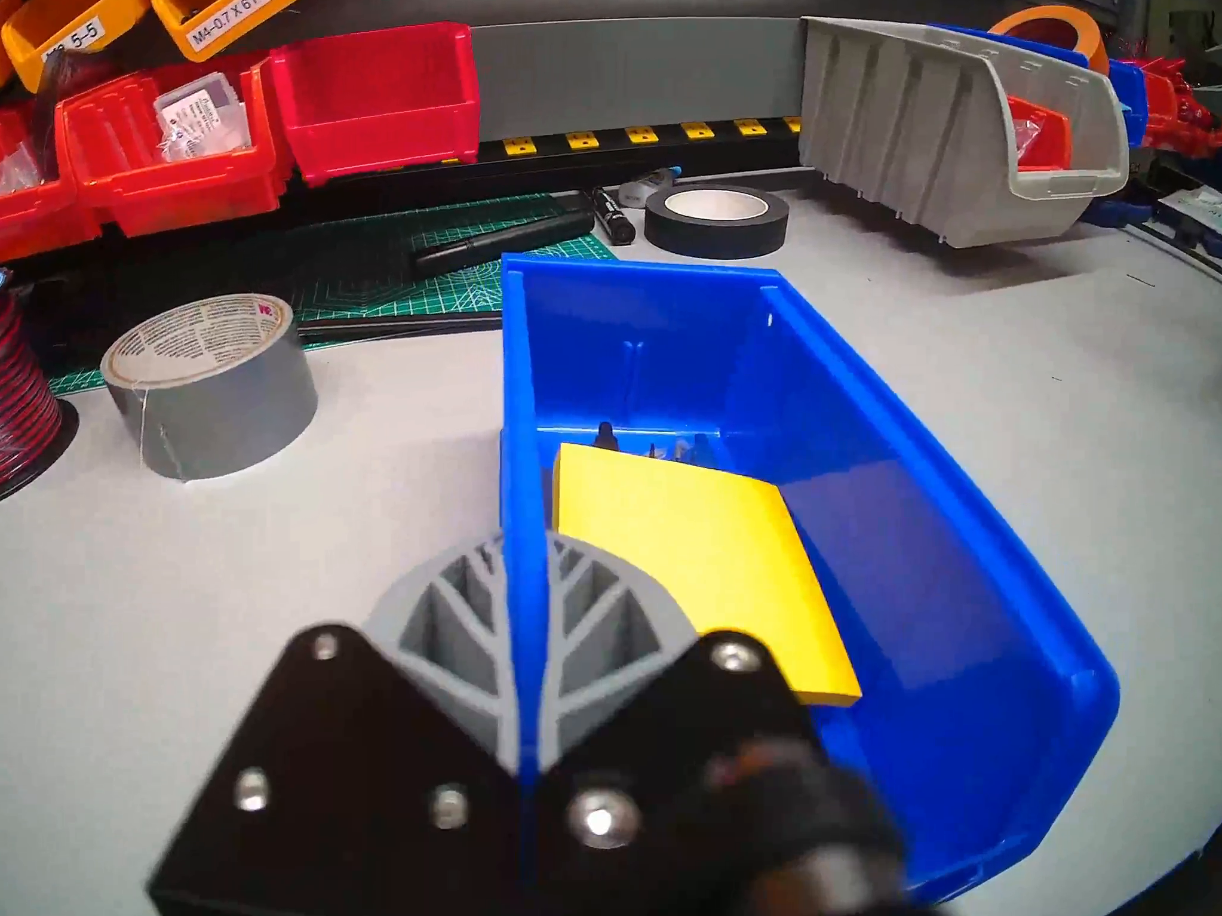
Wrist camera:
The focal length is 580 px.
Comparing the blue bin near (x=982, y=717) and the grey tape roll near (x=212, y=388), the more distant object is the grey tape roll.
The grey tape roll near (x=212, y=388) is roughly 3.2 inches across.
